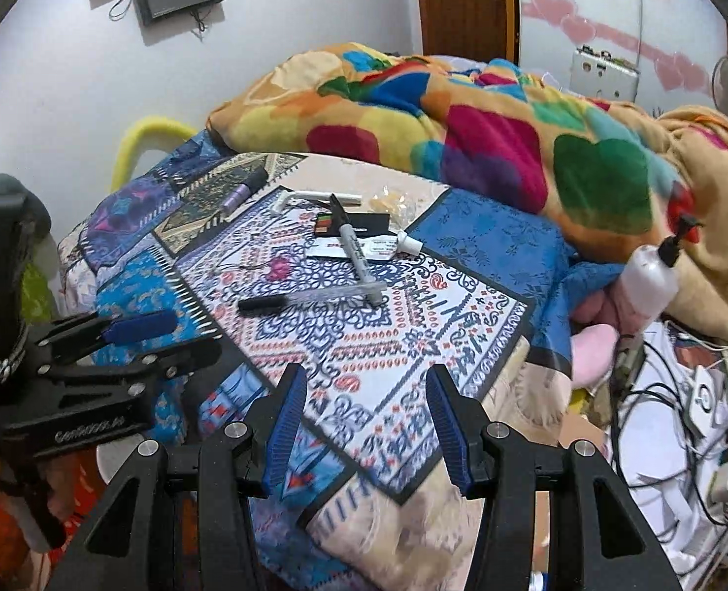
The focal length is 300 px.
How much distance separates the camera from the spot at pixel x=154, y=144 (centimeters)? approx. 93.4 centimeters
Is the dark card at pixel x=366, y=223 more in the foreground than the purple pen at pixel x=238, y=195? yes
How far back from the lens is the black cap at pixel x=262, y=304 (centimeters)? approx. 24.3 centimeters
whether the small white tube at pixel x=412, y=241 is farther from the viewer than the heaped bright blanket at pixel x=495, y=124 no
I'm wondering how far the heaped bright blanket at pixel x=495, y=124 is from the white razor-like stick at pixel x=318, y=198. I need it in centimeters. approx. 25.4 centimeters
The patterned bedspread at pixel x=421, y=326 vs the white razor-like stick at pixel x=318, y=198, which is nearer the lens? the patterned bedspread
